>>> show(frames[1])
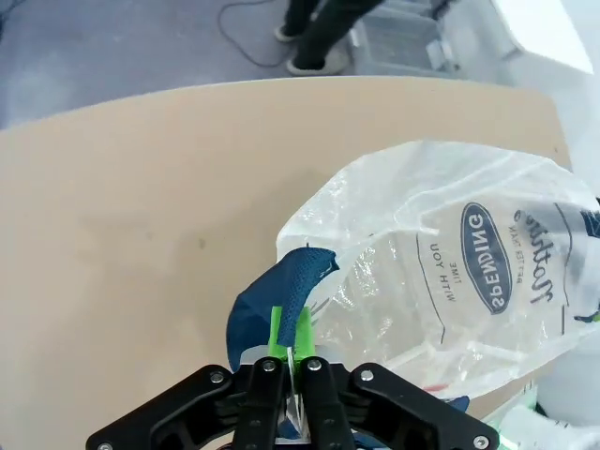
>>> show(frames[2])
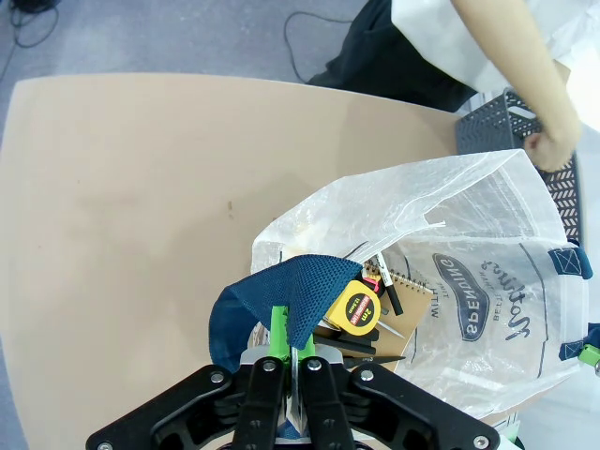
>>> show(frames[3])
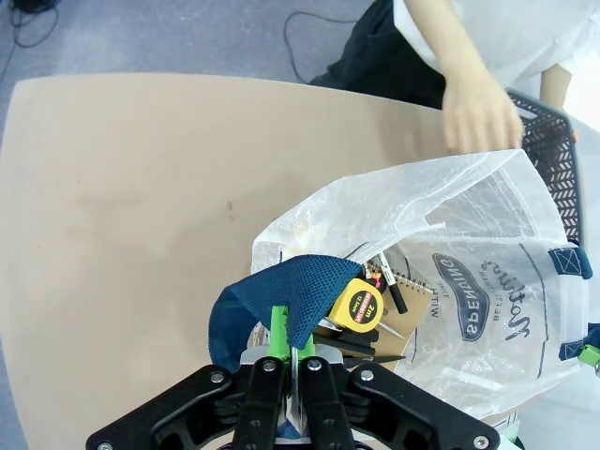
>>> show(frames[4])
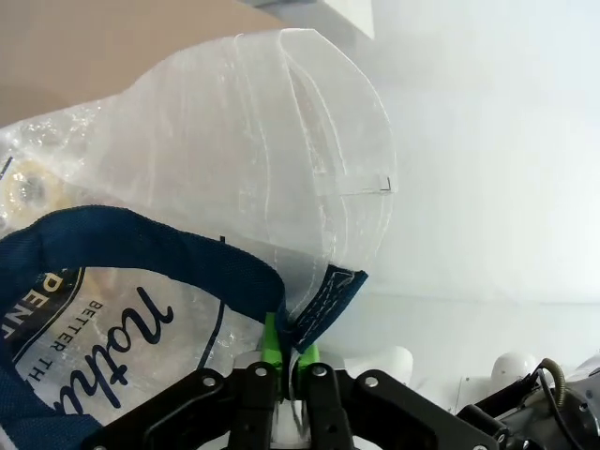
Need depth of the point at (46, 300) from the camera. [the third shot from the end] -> 0.327 m
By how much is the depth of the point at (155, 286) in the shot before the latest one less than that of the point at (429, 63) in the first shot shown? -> 0.959 m
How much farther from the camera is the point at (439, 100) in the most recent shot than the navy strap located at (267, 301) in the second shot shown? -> 0.714 m
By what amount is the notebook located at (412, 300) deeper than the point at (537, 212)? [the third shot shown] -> 0.145 m
